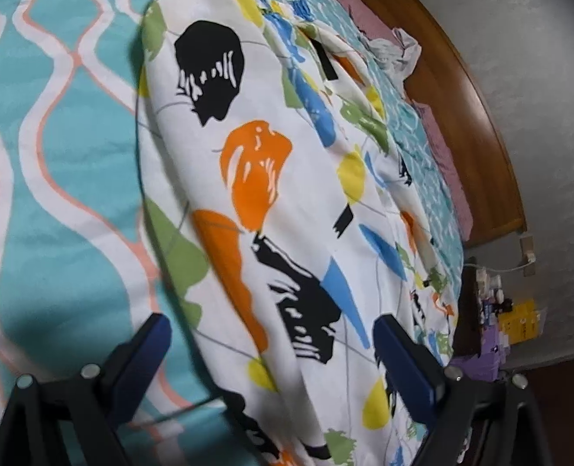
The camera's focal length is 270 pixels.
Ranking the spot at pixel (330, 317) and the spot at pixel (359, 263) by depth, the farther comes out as the spot at pixel (359, 263).
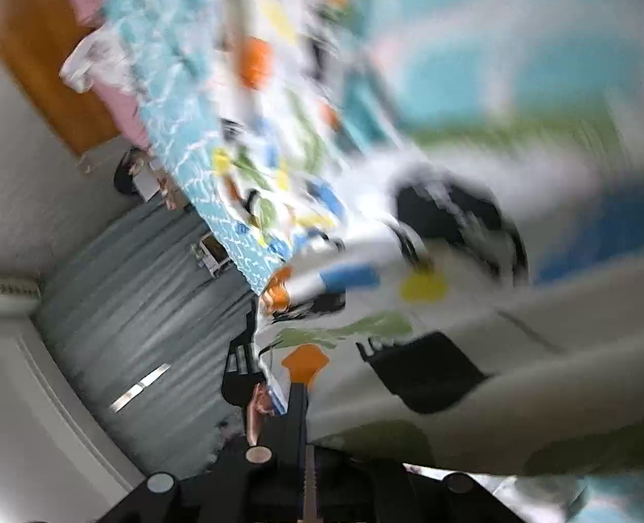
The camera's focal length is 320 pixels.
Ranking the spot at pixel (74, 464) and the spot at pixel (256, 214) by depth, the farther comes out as the spot at pixel (74, 464).
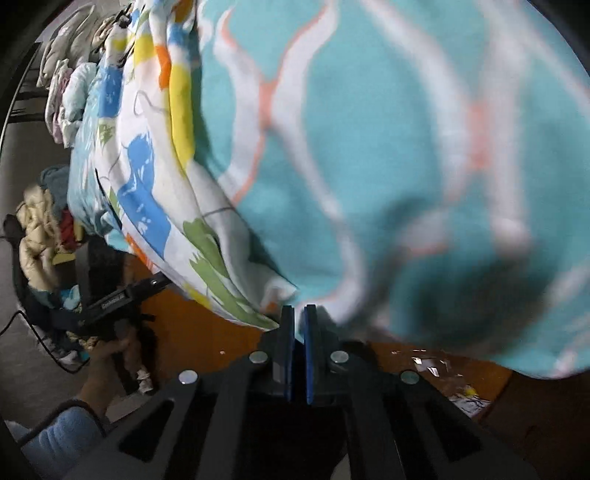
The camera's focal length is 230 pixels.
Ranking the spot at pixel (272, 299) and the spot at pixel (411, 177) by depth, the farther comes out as the spot at pixel (272, 299).
